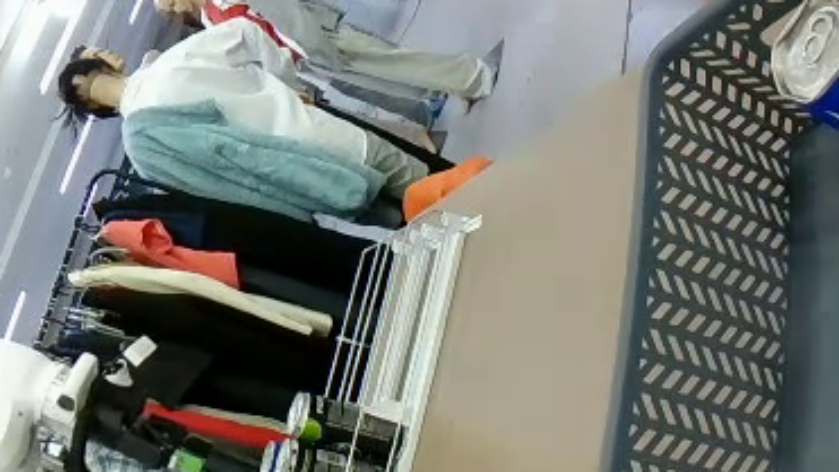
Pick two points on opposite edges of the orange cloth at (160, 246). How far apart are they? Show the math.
True span ≈ 35.1 cm
Opposite edges: (109, 223), (238, 282)
Span in the image = √((238 − 109)² + (282 − 223)²) = 142 px
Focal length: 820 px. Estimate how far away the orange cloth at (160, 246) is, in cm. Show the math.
Depth = focal length × true span ÷ span in the image = 820 × 35.1 ÷ 142 = 202.7 cm
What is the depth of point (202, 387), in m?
1.917
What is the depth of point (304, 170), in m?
2.227
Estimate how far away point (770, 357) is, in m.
0.424
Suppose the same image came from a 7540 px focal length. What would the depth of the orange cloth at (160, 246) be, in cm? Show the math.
Depth = focal length × true span ÷ span in the image = 7540 × 35.1 ÷ 142 = 1863.8 cm
